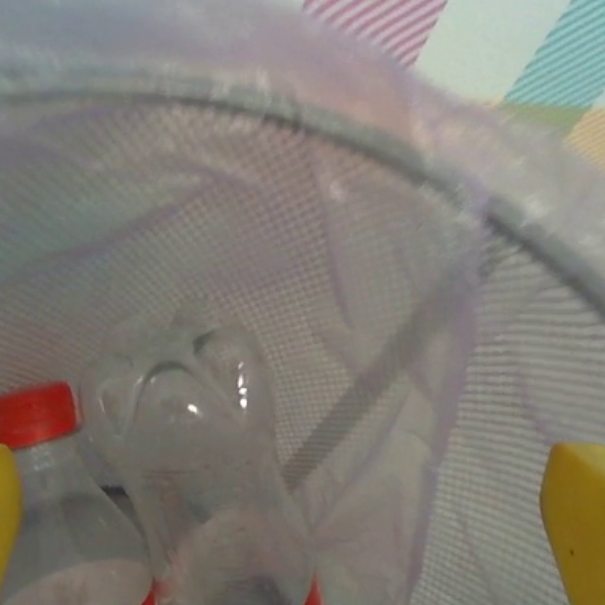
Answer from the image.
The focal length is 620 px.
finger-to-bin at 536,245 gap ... 0.10 m
